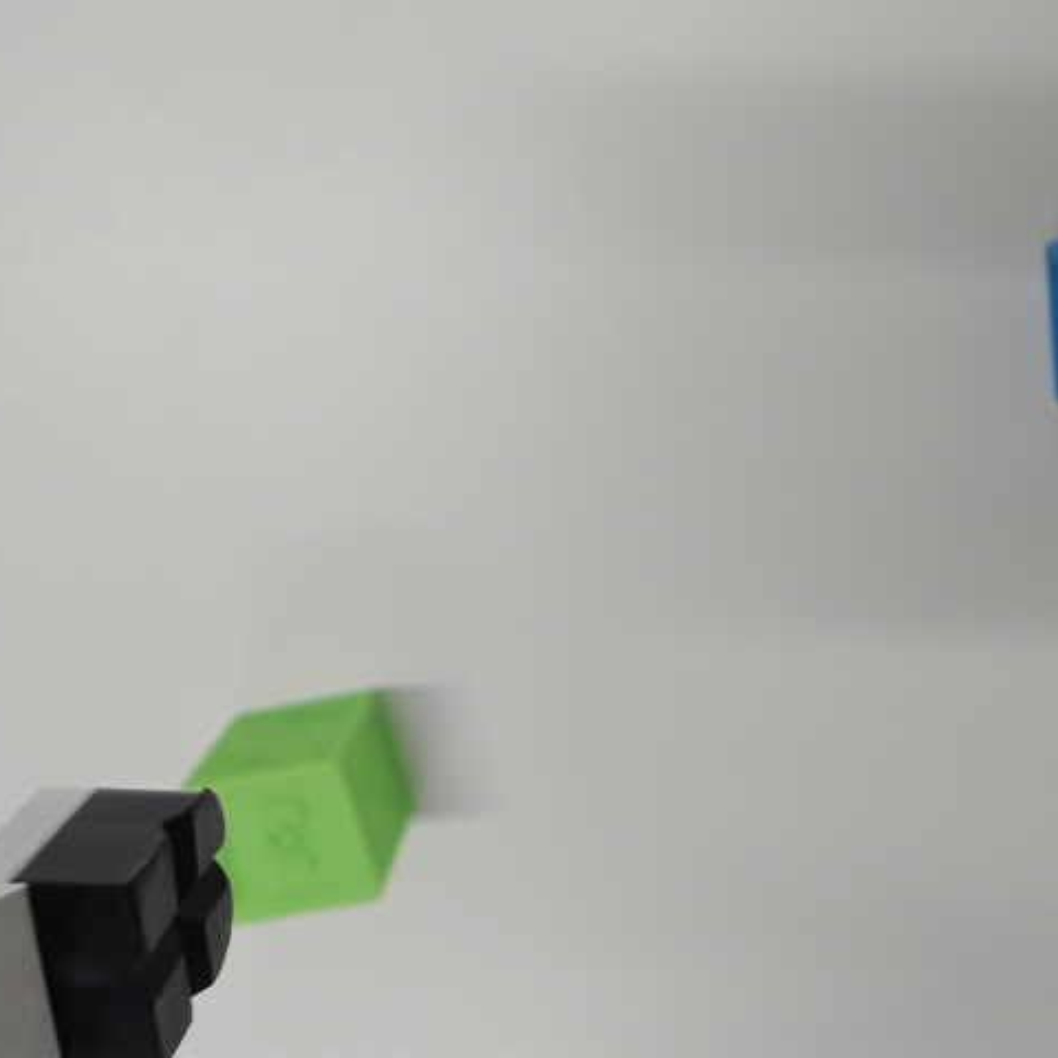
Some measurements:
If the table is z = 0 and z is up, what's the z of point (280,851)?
5.2 cm

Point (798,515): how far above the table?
0.0 cm

